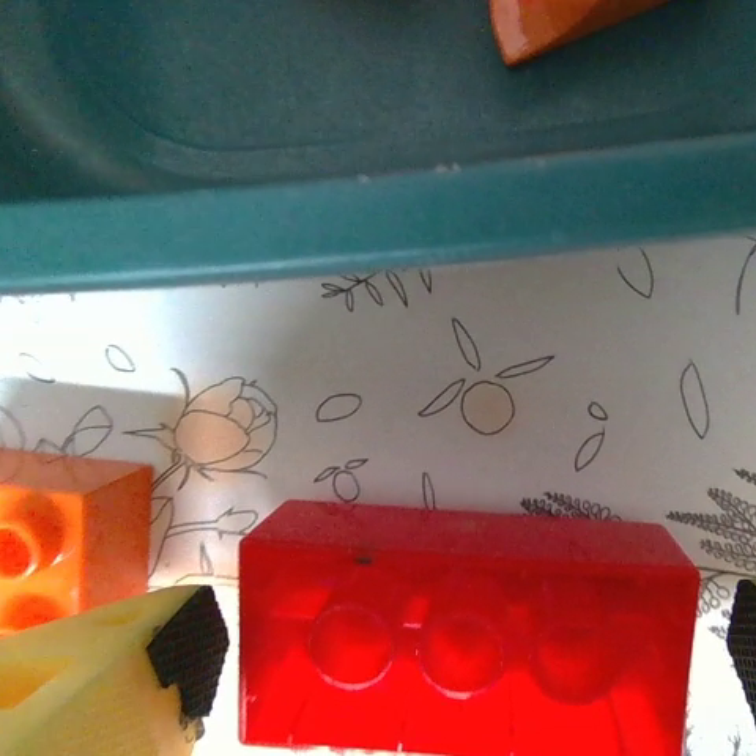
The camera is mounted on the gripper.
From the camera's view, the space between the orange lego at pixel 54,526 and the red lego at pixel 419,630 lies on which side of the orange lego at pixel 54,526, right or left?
right
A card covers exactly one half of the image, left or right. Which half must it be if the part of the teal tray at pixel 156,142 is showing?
right
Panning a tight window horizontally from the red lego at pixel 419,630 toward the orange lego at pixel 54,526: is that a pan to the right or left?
left
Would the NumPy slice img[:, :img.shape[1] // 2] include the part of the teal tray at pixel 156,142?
yes
